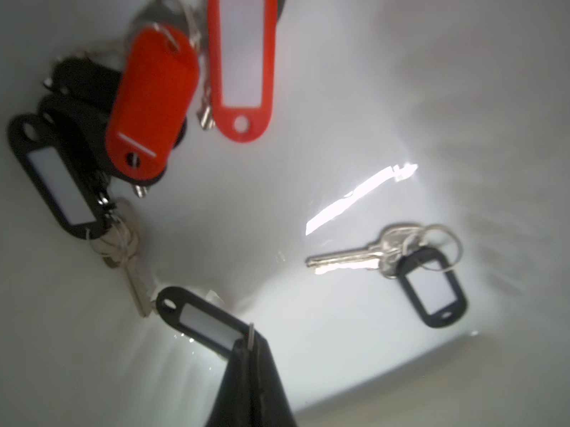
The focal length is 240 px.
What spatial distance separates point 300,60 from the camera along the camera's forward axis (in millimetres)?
84

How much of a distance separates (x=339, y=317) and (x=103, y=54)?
0.147 metres

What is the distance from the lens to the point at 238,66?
8.0 cm

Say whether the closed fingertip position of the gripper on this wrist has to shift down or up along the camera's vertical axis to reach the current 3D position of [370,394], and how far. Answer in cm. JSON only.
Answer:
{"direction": "down", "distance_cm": 4.8}

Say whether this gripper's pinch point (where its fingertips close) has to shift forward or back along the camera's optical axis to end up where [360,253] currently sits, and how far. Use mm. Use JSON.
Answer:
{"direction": "forward", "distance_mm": 20}

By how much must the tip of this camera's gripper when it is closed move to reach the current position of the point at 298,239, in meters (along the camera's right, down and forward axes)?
(0.017, -0.039, 0.015)

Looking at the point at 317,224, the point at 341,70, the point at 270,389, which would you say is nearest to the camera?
the point at 270,389

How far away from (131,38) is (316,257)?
108 mm

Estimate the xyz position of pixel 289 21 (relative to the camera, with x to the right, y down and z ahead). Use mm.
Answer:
(1, -60, 81)

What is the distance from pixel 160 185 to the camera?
0.314 feet

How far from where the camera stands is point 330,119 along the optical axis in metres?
0.092

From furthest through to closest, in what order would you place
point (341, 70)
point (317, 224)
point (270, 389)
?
point (317, 224) > point (341, 70) > point (270, 389)

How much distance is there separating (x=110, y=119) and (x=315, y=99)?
0.073 metres

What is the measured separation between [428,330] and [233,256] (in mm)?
108

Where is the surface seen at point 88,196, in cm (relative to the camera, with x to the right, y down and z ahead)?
(-7.9, -0.7, 8.7)

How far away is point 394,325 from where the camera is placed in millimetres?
131

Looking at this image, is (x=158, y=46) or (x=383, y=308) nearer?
(x=158, y=46)

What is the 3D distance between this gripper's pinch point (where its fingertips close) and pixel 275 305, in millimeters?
28

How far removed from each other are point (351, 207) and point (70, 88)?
0.380ft

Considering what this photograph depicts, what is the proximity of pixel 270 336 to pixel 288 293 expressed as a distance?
0.028 m

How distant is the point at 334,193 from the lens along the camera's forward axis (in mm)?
102

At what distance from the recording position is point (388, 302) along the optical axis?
0.411ft

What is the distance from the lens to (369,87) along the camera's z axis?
0.089 metres

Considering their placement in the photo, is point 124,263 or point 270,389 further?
point 124,263

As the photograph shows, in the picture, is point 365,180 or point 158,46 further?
point 365,180

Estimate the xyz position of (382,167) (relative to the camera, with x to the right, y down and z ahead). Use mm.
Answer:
(38, -17, 100)

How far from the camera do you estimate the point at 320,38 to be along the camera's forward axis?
0.083 metres
